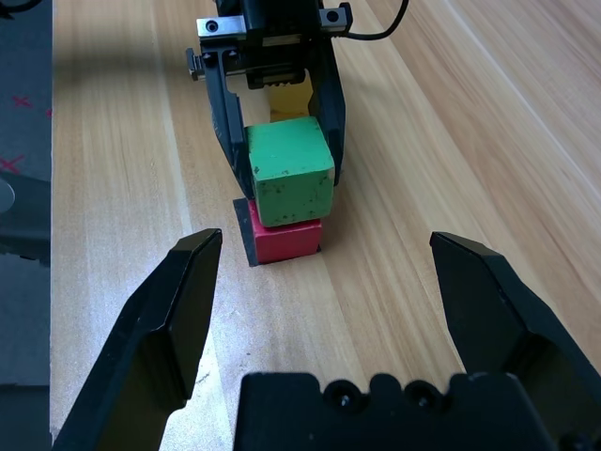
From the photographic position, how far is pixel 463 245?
0.361 feet

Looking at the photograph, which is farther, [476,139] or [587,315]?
[476,139]

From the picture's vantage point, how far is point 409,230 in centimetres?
25.5

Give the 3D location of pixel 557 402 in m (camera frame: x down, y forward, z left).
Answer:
(0.036, 0.074, -0.053)

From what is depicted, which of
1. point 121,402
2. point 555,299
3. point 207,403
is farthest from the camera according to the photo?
point 555,299

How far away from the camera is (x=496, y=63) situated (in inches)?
13.41

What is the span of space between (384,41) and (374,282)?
0.244 m

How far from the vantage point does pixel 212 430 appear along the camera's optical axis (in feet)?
0.630

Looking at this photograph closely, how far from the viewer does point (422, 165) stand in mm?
282

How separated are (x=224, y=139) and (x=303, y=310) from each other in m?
0.110

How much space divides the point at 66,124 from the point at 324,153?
21.6 cm

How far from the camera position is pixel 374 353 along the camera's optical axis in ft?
0.702

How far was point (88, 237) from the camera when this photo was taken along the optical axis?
9.45 inches

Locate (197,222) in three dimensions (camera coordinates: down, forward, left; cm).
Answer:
(-0.2, 25.0, 6.6)

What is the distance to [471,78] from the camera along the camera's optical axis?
330 millimetres

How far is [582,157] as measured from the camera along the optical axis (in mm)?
289

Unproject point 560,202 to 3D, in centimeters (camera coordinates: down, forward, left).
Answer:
(-1.7, 26.8, -19.3)

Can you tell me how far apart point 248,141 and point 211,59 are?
0.047 m

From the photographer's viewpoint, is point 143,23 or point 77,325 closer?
point 77,325

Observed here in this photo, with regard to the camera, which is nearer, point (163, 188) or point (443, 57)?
point (163, 188)

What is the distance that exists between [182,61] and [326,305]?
247 mm

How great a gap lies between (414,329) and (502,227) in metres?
0.102

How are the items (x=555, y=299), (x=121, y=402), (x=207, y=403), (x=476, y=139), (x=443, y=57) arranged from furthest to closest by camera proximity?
(x=443, y=57) → (x=476, y=139) → (x=555, y=299) → (x=207, y=403) → (x=121, y=402)
